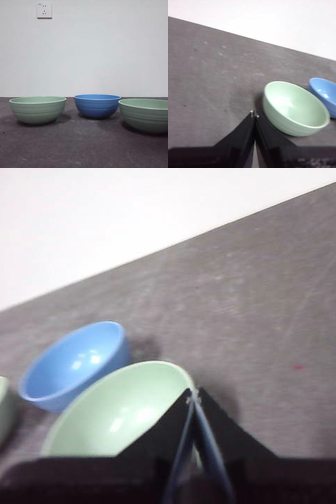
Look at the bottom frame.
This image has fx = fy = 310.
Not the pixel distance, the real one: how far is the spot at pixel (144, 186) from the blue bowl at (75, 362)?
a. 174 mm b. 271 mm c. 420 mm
c
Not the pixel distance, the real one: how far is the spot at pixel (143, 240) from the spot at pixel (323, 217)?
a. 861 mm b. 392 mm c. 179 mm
b
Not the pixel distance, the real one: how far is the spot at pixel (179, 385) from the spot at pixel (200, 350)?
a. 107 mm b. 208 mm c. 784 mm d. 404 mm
a
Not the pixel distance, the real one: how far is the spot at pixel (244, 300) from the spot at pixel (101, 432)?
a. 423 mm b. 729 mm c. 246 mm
c
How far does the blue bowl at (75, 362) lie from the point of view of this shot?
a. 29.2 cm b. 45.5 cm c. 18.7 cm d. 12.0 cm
b
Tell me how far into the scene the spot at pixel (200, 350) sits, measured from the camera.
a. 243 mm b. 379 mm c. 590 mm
b
